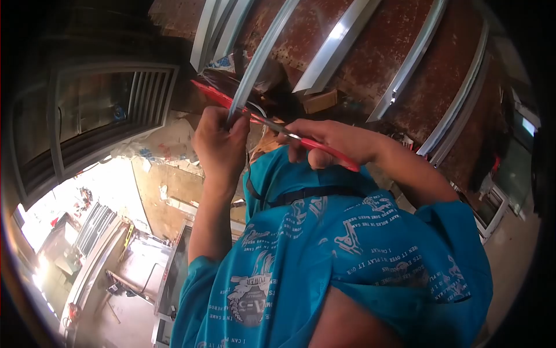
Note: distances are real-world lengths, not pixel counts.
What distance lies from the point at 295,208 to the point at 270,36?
0.267 m

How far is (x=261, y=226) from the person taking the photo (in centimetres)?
28.7

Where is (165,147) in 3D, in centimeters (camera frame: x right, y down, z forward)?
(-68.9, -16.3, 97.2)

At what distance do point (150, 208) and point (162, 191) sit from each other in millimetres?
386

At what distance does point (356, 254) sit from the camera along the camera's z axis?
155mm

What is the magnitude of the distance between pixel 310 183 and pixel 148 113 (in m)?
1.439

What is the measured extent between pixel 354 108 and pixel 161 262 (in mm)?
2740

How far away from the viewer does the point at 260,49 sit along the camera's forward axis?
0.219 meters

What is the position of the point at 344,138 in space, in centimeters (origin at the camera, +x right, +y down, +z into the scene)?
(9.5, -4.6, 22.5)

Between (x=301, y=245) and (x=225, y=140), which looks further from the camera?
(x=225, y=140)

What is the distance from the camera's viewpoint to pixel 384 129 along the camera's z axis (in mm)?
1270

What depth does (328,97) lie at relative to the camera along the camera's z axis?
1021 millimetres

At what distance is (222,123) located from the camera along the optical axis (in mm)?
248

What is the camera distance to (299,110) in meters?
1.429

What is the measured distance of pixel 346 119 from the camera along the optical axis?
1219mm

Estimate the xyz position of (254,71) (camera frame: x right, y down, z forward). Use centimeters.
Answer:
(-2.8, -14.8, 22.9)

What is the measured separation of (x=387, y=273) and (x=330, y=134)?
18.9 cm

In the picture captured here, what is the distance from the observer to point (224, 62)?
597 millimetres

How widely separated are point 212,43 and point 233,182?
35.0cm
